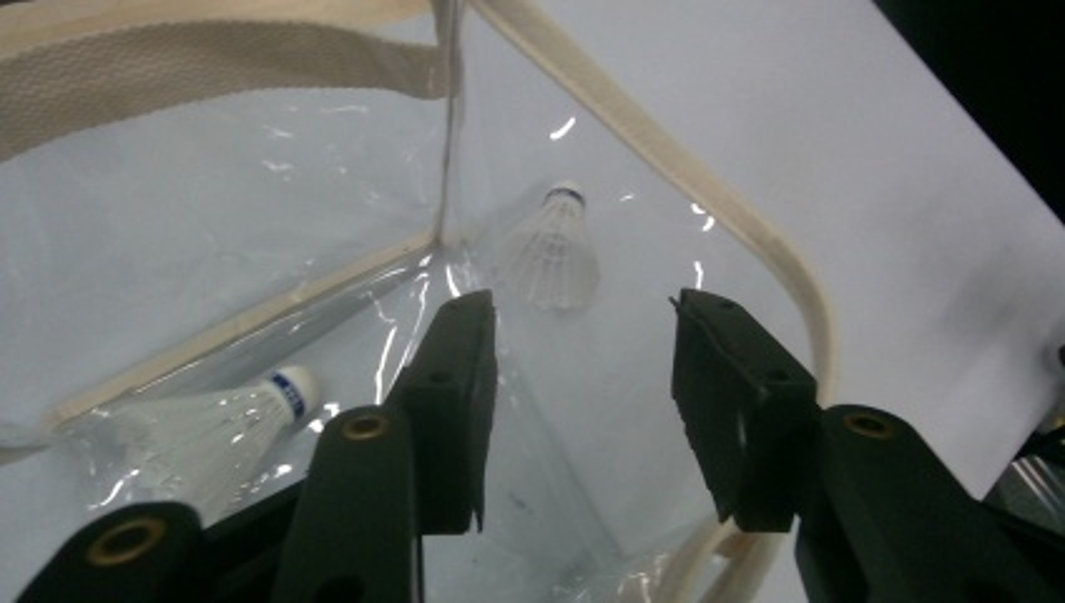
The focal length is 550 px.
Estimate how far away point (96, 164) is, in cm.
29.0
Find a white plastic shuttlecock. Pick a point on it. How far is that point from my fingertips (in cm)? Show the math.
Where the fingertips would meet: at (579, 337), depth ~ 11.4 cm
White plastic shuttlecock: at (548, 265), depth ~ 34.3 cm
Forward = object depth - fingertip depth = 34.3 - 11.4 = 22.9 cm
Right of the fingertips ~ 0.0 cm
Down from the fingertips ~ -3.1 cm
Distance = sqrt(forward**2 + right**2 + down**2) = sqrt(22.9**2 + 0.0**2 + (-3.1)**2) = 23.1 cm
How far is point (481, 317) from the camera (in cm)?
9.5
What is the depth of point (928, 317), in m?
0.419
